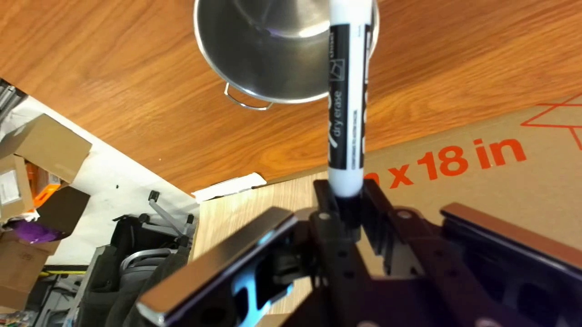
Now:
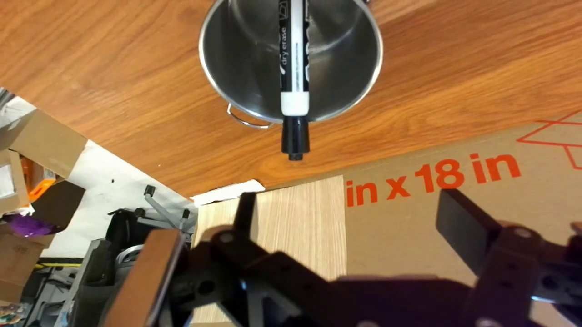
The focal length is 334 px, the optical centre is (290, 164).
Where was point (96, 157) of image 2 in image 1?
[101, 162]
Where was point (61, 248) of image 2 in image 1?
[66, 255]
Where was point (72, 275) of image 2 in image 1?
[78, 283]
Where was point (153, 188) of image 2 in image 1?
[157, 193]
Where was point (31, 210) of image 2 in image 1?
[36, 216]
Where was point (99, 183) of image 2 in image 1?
[104, 189]
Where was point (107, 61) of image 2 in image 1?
[105, 49]
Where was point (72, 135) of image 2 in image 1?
[77, 140]
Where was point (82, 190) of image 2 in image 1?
[87, 196]
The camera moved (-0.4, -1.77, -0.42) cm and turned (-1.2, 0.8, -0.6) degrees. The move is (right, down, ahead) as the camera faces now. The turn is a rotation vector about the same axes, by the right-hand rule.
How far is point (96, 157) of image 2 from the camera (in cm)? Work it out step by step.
Match in image 1: (101, 162)
Lens distortion: small
With the camera's turn undone = (101, 162) rotated by (1.2, -0.8, 0.6) degrees = (95, 153)
Parallax in y = 153 − 157 = -4 px, too small to triangulate
Depth by eye ≈ 164.0 cm
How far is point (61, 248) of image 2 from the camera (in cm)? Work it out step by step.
Match in image 1: (66, 255)
Lens distortion: small
With the camera's turn undone = (66, 255) rotated by (1.2, -0.8, 0.6) degrees = (60, 246)
Parallax in y = 246 − 248 = -2 px, too small to triangulate
Depth by eye ≈ 282.8 cm
